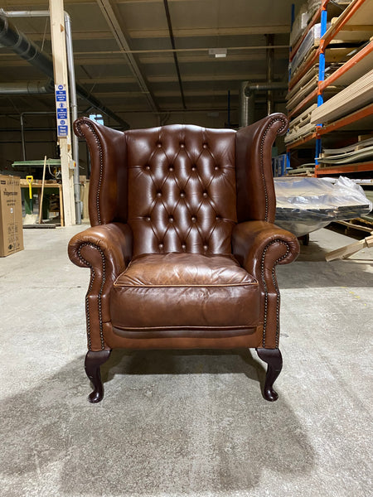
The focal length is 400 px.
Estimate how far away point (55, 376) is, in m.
1.58
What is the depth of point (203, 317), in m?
1.40
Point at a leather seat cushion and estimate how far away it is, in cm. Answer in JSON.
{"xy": [185, 294], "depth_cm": 140.1}
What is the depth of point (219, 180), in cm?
184.2
